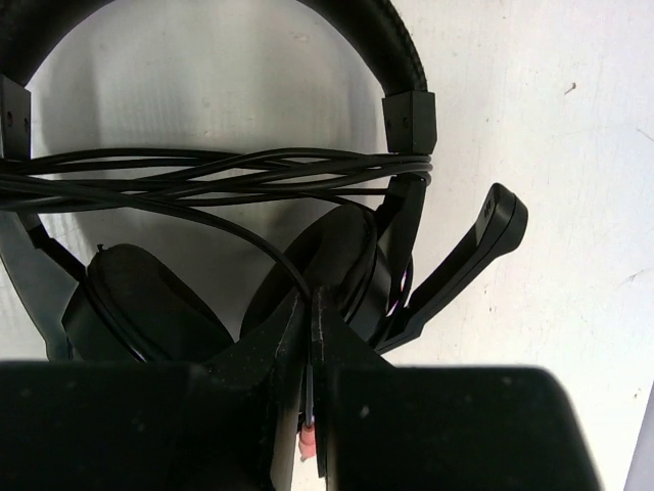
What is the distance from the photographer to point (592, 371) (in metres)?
0.34

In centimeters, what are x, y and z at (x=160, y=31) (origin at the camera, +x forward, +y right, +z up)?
(16.5, -6.9, 9.2)

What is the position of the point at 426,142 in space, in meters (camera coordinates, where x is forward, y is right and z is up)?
(0.159, 0.039, 0.043)

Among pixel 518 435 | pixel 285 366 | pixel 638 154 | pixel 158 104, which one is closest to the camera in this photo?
pixel 518 435

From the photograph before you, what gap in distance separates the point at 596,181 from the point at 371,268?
224 millimetres

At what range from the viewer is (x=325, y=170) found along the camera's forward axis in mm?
167

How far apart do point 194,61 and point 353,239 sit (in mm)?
105

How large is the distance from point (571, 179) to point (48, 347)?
0.30 m

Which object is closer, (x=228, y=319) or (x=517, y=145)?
(x=228, y=319)

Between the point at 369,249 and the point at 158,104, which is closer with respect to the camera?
the point at 369,249

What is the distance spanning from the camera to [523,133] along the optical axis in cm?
24.5

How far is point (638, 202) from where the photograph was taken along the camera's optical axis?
30.0 centimetres

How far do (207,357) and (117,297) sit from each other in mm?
33

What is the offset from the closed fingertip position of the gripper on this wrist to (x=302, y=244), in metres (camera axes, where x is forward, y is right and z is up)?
(0.018, -0.004, 0.019)

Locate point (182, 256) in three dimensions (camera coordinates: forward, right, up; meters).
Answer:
(0.193, -0.070, -0.002)

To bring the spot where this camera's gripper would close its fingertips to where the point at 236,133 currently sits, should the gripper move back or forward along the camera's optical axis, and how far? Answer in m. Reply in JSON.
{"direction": "forward", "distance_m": 0.037}

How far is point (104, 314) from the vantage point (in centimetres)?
12.0

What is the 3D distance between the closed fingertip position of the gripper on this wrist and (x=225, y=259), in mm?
69

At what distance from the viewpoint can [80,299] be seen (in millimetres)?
123

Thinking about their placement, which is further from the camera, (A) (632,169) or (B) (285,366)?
(A) (632,169)

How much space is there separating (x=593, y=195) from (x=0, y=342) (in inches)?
14.12

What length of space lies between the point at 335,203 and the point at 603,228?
0.22 meters

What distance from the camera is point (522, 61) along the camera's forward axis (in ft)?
0.76

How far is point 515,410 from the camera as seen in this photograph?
0.102 ft

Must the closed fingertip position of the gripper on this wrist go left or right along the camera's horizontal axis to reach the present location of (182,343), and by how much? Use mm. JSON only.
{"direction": "left", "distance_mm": 38}

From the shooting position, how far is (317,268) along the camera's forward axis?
14.6 cm

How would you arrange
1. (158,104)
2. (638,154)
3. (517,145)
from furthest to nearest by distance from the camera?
(638,154) > (517,145) > (158,104)
